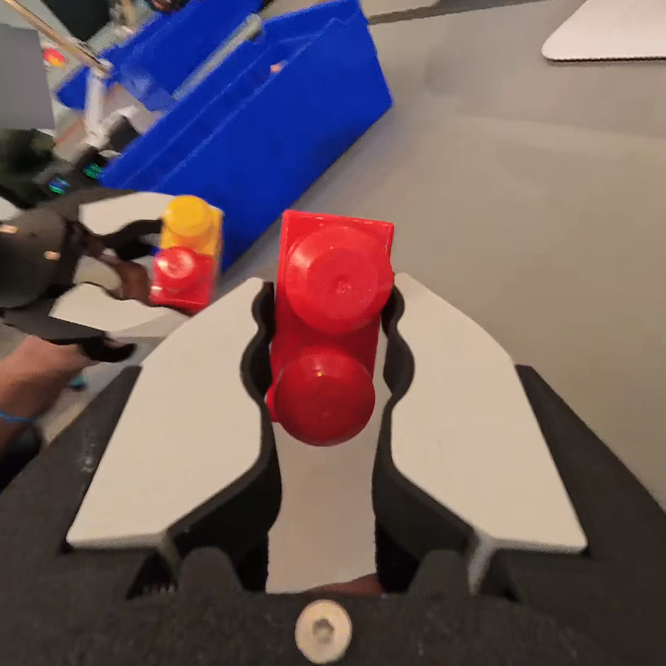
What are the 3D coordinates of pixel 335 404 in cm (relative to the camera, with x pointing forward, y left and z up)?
(11.5, -0.1, -1.8)

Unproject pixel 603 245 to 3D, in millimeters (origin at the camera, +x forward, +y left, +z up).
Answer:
(235, -141, 46)

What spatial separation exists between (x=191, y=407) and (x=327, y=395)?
0.130ft

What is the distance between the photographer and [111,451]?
0.245ft

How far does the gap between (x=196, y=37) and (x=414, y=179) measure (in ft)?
2.42

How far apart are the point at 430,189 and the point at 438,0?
39.0 centimetres

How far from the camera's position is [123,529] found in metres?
0.06

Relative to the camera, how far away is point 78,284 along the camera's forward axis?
28.2 centimetres

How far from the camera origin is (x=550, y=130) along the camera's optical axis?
310 millimetres

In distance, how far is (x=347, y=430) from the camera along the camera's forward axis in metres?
0.12

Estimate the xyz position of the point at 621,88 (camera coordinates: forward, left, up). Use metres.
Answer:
(0.297, -0.192, 0.163)

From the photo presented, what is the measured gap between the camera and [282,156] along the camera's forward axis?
1.368ft

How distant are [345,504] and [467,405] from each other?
16.2cm

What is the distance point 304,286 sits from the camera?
0.355ft

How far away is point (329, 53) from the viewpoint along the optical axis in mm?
393

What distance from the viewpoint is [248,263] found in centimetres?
42.8
